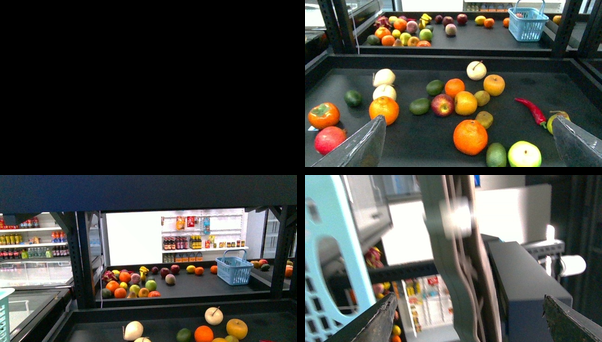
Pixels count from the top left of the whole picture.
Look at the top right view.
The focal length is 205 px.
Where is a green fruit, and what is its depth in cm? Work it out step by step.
Location: (496, 157)
Edges: (485, 158), (506, 158)
Size in pixels = 506 - 485 = 21 px
True size: about 5.6 cm
Distance from the camera = focal length * true size / size in pixels = 205 * 5.6 / 21 = 54.7 cm
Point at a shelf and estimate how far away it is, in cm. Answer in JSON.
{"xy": [414, 162], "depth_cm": 57.1}
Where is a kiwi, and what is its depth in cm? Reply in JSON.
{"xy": [484, 119], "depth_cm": 66.0}
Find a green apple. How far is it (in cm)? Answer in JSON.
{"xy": [524, 157], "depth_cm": 53.0}
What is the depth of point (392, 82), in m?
0.906
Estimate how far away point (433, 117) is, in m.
0.723
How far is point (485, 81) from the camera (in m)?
0.836
